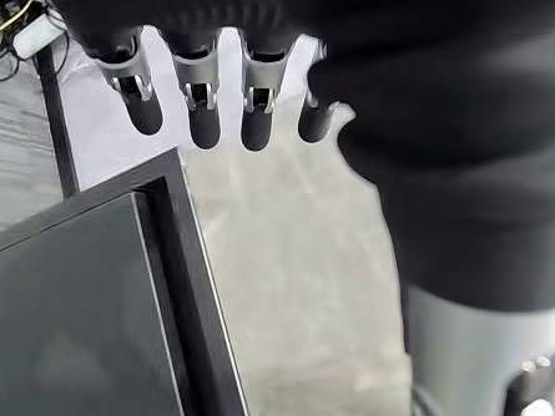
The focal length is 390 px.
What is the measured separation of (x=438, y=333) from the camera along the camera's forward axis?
75 mm

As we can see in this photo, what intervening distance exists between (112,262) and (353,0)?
0.946 feet

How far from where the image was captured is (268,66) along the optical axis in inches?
5.25

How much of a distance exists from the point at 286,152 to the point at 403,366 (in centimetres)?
14.5

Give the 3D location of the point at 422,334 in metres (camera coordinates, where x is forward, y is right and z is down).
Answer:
(0.078, 0.027, 0.024)

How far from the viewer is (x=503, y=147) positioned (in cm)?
5.3

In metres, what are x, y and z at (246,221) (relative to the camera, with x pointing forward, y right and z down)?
(0.265, -0.022, 0.009)

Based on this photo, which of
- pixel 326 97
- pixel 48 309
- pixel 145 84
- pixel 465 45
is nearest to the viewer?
pixel 465 45

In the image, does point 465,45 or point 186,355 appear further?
point 186,355

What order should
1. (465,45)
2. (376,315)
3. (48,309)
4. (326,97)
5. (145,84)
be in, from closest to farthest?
(465,45), (326,97), (145,84), (376,315), (48,309)

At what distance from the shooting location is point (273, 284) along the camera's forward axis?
25.8 centimetres

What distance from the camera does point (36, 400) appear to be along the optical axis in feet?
1.030

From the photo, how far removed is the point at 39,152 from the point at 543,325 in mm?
1010

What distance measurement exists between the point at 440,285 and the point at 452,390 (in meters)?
0.025

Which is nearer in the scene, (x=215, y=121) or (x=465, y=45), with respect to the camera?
(x=465, y=45)

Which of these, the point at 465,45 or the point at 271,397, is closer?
the point at 465,45

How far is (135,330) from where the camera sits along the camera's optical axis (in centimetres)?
28.8

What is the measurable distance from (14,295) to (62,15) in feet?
1.073

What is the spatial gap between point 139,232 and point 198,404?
5.10 inches

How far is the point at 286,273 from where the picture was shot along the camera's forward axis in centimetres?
25.6

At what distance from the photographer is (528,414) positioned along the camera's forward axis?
7.9cm

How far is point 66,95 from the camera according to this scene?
0.882m

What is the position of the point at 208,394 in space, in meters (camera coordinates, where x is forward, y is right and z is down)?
(0.270, -0.048, 0.129)
